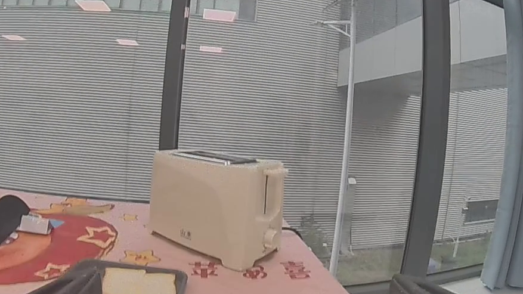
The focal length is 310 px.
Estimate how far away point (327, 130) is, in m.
1.54
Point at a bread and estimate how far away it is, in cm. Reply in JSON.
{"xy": [138, 289], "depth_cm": 34.8}
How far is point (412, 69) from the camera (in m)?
1.61
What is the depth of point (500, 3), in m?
1.61
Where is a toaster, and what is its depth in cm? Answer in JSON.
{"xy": [214, 203], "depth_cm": 47.8}
